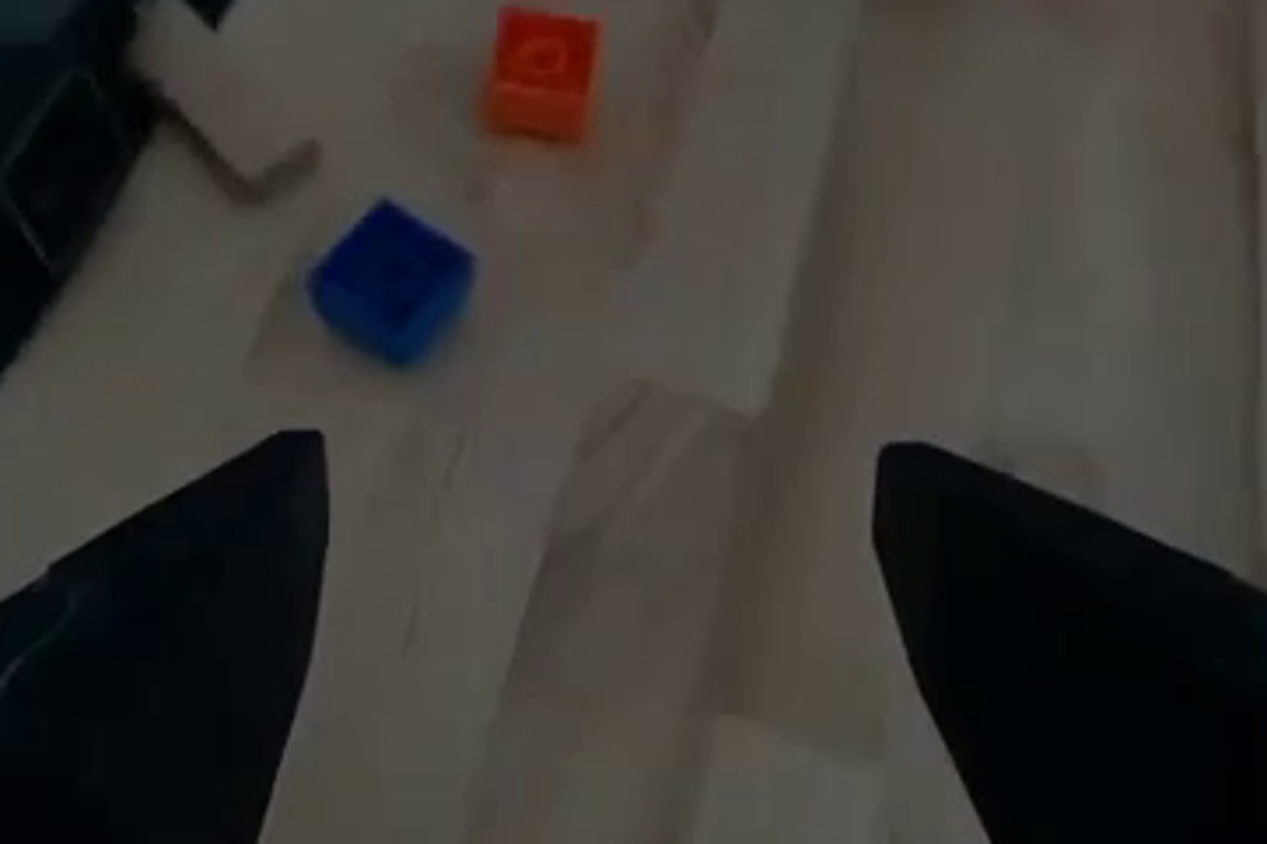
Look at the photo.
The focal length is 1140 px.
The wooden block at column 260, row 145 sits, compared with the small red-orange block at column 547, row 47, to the left in the photo.
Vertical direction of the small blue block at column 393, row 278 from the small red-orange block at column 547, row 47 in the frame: down
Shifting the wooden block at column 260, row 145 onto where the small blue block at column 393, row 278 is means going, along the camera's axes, 0.041 m right, 0.038 m down and 0.028 m back.
